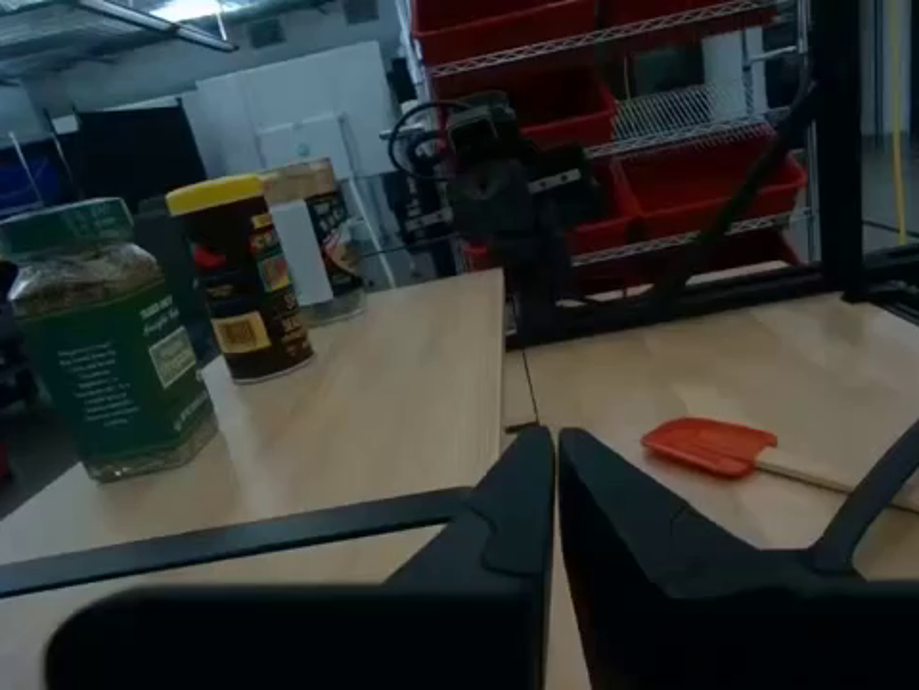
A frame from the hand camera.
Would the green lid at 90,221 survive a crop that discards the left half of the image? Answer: no
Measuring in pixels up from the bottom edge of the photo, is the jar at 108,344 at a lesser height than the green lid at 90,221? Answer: yes
